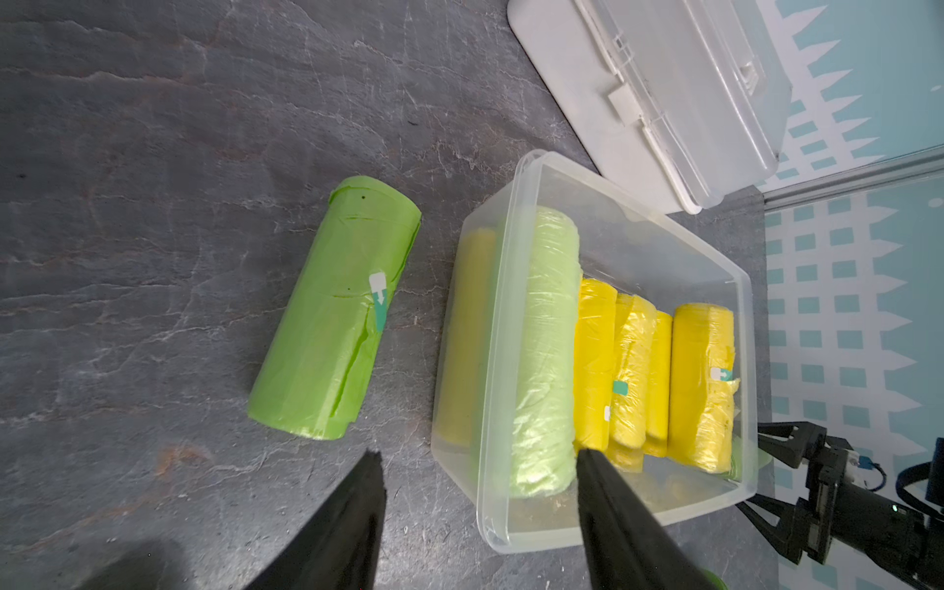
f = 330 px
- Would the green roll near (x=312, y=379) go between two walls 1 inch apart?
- No.
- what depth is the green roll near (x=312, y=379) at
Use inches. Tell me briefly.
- The distance between the lens and the green roll near (x=312, y=379) is 6.0 inches.
